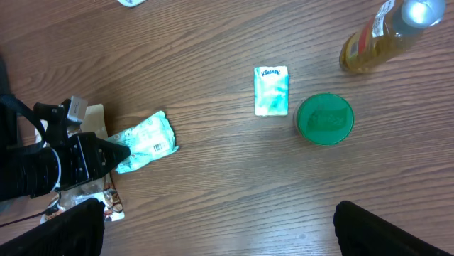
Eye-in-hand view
Q1. What depth would a depth sensor at the camera report for the green-lidded jar in metres?
A1. 0.283

Q2. Quick check: width of the Kleenex pack @ column 270, row 90 in metres?
A2. 0.051

Q3. Find the depth of the wipes pack @ column 145, row 142. I need it in metres.
A3. 0.406

Q4. I'd like to know which is nearer the camera: the bottle or the Kleenex pack @ column 270, row 90.
A4. bottle

Q5. Is the green-lidded jar more than 0.12 meters in width? Reply YES or NO.
A5. NO

Q6. What's the length of the vector from the green-lidded jar @ column 324, row 119 to the wipes pack @ column 145, row 142 in metres?
A6. 0.292

